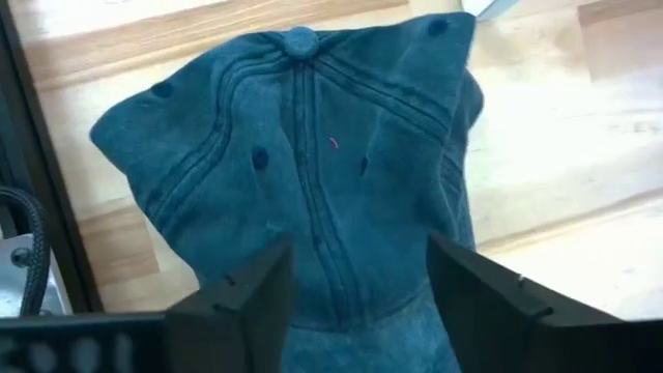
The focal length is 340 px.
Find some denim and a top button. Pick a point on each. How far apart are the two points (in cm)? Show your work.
Denim: at (295, 138), depth: about 16.1 cm
Top button: at (303, 41), depth: about 16.8 cm
Gap in the image plane: about 5.0 cm
Depth gap = 16.8 - 16.1 = 0.7 cm
Total distance = sqrt(gap in the image plane^2 + depth gap^2) = sqrt(5.0^2 + 0.7^2) = 5.0 cm
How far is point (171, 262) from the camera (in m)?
0.193
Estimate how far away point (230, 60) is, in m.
0.165
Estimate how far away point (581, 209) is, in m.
0.206
